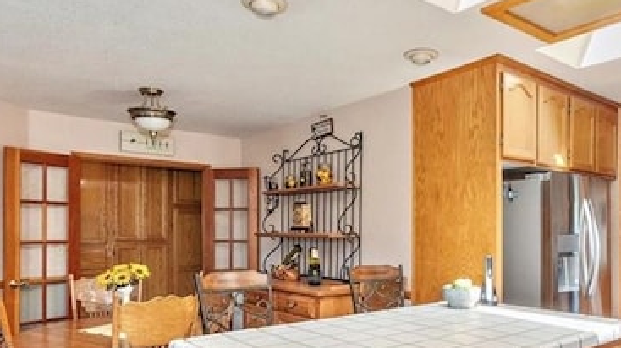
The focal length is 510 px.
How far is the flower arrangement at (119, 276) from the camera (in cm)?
317.0
